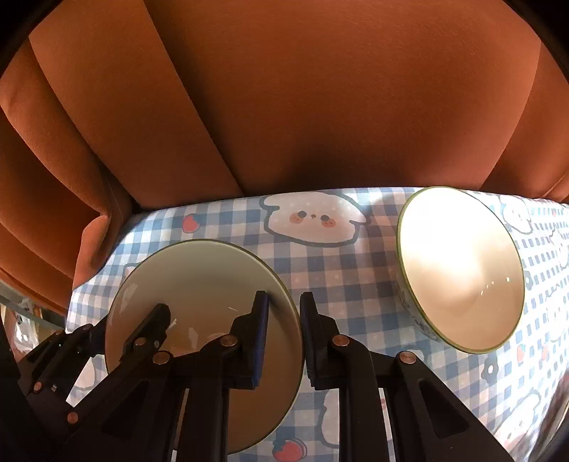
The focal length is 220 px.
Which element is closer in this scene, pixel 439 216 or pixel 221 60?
pixel 221 60

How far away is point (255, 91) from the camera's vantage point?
0.132m

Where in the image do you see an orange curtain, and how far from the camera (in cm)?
(320, 106), 14.7 cm

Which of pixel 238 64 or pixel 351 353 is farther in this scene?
pixel 238 64

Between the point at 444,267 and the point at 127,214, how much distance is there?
34.6 cm

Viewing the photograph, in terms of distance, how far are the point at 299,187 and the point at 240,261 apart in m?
0.141

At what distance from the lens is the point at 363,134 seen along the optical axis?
170 millimetres

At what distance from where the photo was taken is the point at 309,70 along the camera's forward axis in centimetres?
11.7

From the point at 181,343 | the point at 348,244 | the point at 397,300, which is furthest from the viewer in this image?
the point at 348,244

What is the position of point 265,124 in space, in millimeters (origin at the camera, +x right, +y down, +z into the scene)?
(-14, -98, 161)

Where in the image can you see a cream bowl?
(462, 270)

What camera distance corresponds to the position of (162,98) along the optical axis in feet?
0.372

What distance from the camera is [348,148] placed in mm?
186

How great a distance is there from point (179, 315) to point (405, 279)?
0.146 meters

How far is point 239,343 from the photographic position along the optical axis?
75 mm

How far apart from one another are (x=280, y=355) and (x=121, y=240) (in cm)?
24.5

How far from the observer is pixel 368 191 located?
8.83 inches

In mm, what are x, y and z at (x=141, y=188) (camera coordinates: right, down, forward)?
(-154, -59, 197)

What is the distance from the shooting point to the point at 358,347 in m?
0.072
